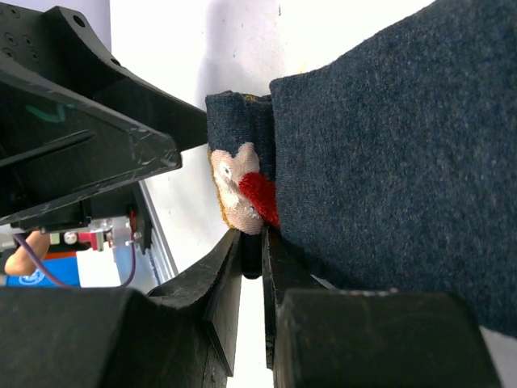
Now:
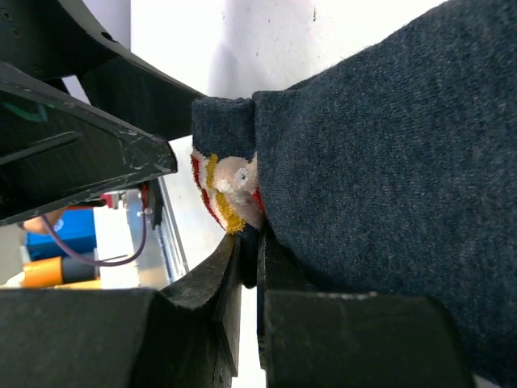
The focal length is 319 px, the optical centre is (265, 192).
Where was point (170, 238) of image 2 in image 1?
[161, 258]
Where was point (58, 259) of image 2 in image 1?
hidden
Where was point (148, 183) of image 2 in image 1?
[136, 208]
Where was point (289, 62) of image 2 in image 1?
[262, 55]
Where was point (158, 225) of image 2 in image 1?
[148, 249]
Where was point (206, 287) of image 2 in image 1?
on the gripper
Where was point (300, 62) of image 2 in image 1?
[271, 52]
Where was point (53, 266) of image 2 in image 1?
hidden
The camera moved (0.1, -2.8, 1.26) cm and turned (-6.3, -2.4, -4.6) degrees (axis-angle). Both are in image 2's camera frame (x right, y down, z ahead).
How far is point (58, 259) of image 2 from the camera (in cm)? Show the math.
Same point in image 1: hidden, so can't triangulate
Estimated depth ≈ 212.8 cm
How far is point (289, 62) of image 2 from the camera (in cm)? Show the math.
Same point in image 1: (262, 55)
Lens distortion: small
Without the rotation = (262, 55) rotated by (6.3, 2.4, 4.6) degrees = (289, 12)
Parallax in y = 12 − 62 = -50 px
Pixels from centre = 12 − 192 = -180 px
Depth = (focal length × move down − pixels from centre × move ahead) ÷ parallax = (319 × (-2.8) − (-180) × 1.26) ÷ (-50) = (-893.2 − (-226.8)) ÷ (-50) = -666.4 ÷ (-50) = 13.3 cm
